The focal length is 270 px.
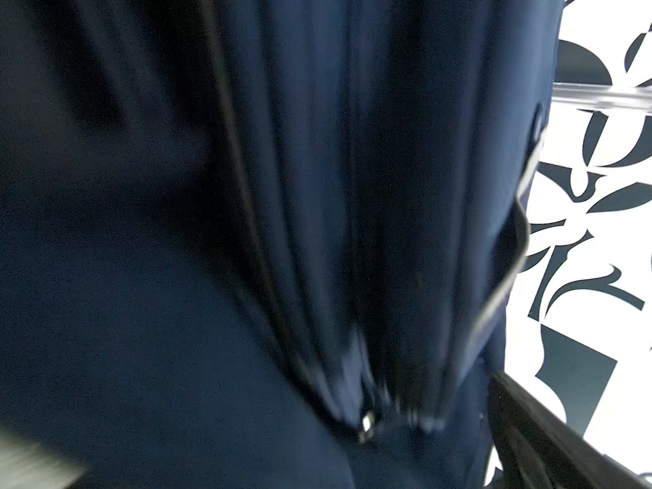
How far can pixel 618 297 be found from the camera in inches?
19.84

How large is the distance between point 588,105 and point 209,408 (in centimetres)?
84.6

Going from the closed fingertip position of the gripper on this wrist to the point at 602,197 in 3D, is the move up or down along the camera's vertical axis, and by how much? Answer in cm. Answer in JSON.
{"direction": "up", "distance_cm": 14.0}

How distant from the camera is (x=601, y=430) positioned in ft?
1.656

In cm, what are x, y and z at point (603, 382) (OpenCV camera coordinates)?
(55.7, 25.9, 50.9)

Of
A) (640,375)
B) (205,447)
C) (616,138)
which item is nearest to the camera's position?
(205,447)

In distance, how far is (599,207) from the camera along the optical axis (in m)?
0.533

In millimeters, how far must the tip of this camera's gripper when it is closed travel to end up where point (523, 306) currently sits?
682

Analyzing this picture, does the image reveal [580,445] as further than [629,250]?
No

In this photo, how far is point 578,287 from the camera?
0.545 m

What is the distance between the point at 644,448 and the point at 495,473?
0.675m

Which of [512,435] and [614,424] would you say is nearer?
[512,435]

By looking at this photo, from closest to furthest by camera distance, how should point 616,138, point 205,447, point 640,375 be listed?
1. point 205,447
2. point 640,375
3. point 616,138

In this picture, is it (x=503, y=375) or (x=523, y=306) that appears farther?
(x=523, y=306)

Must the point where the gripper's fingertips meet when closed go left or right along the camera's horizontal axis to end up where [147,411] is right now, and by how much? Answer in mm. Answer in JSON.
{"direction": "left", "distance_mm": 52}

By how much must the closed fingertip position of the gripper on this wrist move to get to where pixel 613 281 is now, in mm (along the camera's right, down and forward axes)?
(580, 24, 416)

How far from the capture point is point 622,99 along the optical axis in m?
0.511

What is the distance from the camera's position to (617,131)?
0.524 metres

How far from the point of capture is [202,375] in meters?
0.083

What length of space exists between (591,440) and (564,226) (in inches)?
16.05

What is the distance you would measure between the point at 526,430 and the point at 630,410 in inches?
28.17

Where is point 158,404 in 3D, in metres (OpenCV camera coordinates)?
(-0.042, 0.038, 0.075)

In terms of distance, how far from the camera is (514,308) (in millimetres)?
610

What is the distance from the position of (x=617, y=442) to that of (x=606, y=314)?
22.5 centimetres

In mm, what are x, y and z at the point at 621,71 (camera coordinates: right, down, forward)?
(576, -316, 472)

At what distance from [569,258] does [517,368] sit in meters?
0.258

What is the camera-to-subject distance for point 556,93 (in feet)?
1.887
